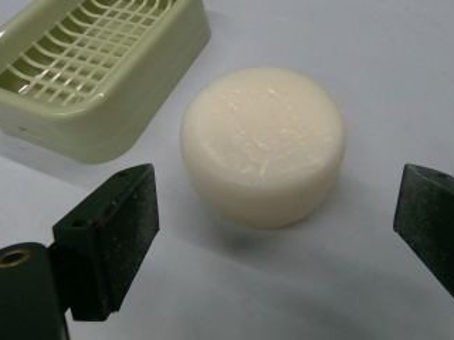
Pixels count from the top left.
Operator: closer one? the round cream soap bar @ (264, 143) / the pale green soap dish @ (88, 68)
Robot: The round cream soap bar is nearer the lens.
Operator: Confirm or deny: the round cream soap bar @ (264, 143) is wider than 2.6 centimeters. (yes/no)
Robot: yes
